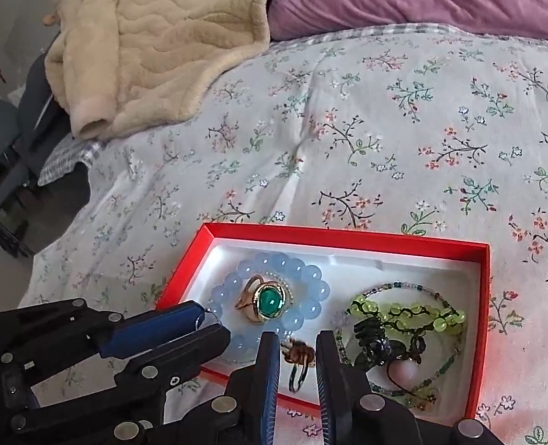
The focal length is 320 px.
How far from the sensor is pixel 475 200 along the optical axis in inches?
8.03

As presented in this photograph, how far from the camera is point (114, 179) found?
591 millimetres

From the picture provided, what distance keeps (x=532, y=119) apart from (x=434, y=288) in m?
0.21

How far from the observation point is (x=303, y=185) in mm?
288

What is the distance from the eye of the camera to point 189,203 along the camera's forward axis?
33.5 centimetres

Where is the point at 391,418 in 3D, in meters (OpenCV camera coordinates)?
(0.028, 0.047, 0.064)

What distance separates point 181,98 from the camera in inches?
18.35

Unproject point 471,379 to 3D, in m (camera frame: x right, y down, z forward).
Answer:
(0.084, 0.065, 0.106)

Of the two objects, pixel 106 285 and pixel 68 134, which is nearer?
pixel 106 285

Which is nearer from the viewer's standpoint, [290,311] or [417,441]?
[417,441]

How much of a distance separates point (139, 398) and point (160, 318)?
52 millimetres

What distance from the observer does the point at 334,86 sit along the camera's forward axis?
32.8 centimetres

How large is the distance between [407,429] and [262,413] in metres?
0.04

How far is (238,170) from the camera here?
34.3cm

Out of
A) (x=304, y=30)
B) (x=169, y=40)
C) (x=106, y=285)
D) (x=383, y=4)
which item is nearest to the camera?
(x=106, y=285)

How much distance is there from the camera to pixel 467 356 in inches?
4.52

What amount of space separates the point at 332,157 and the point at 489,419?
0.818ft

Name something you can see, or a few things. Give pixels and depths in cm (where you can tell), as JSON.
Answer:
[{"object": "beige blanket", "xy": [162, 22], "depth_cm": 59.4}, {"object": "blue bead bracelet", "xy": [303, 309]}, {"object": "green stone", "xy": [264, 301], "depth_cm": 17.0}, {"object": "green bead bracelet", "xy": [413, 315]}, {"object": "red box", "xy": [483, 315], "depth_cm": 11.2}]
